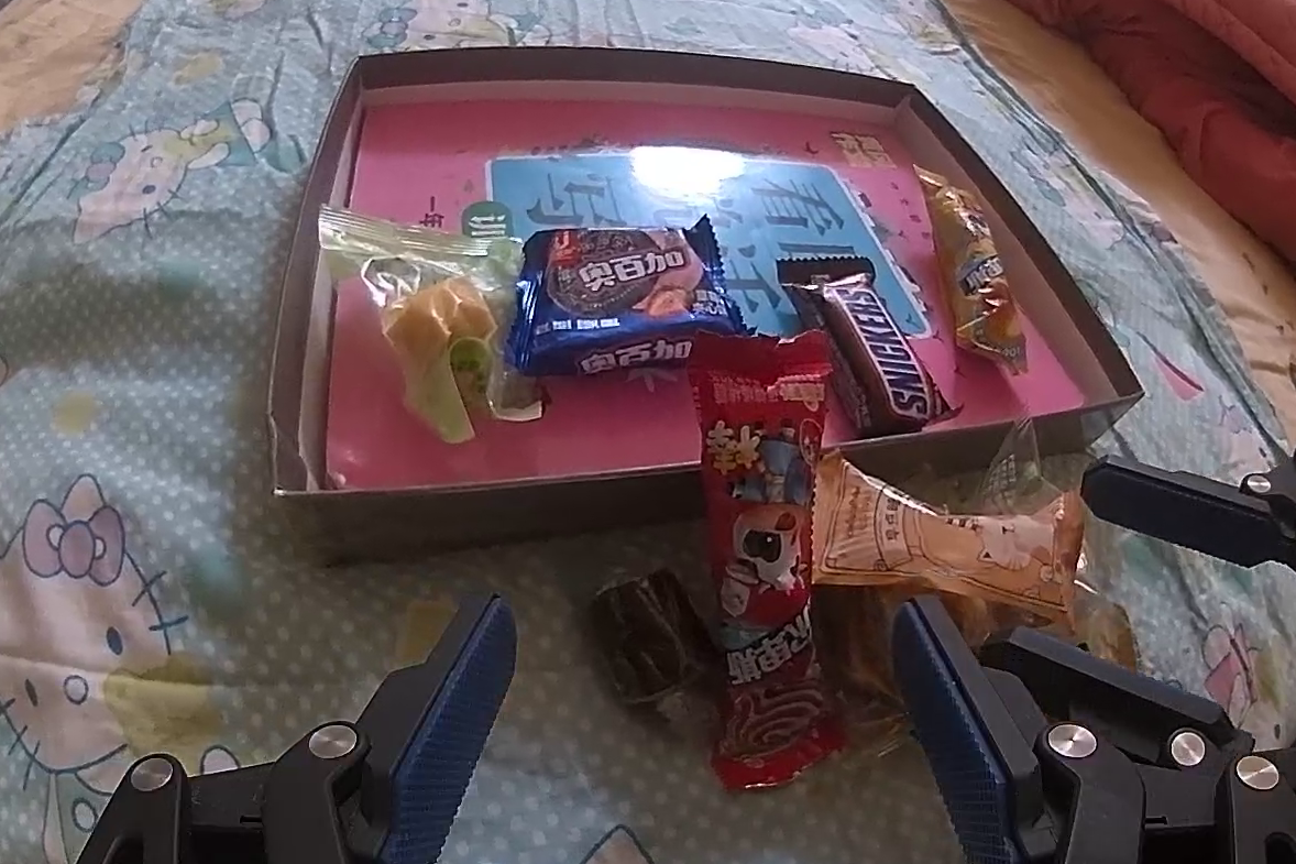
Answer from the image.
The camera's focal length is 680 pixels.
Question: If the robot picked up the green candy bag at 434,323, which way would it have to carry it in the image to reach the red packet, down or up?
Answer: down

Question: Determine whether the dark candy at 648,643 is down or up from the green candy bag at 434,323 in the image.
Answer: down

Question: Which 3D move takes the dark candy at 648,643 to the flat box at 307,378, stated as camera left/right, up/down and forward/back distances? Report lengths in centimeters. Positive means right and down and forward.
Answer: (-10.4, -6.7, 1.8)

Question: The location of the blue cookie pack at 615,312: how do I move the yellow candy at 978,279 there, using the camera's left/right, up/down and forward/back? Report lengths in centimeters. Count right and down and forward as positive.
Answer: (-13.9, 2.6, -5.7)

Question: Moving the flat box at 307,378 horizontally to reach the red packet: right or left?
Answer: right

